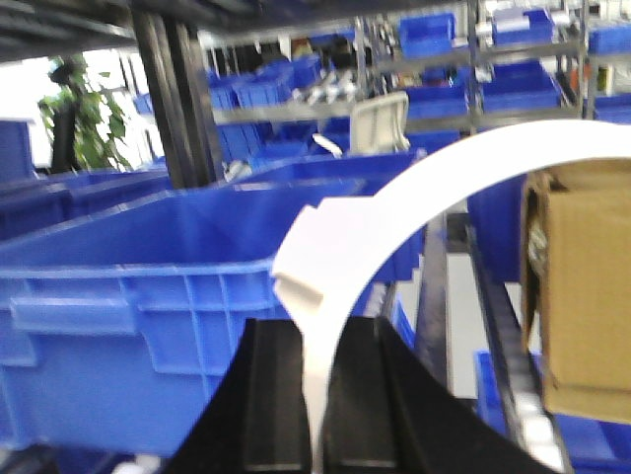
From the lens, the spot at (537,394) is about 44.9 cm away.
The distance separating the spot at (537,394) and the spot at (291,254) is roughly 42.8 cm.
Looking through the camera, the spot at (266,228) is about 75.8 cm away.
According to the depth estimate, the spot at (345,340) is 10.3 cm from the camera.
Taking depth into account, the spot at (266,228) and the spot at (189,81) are 42.1 cm apart.
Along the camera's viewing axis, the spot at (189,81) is 99.8 cm out.
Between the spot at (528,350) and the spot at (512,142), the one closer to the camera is the spot at (512,142).
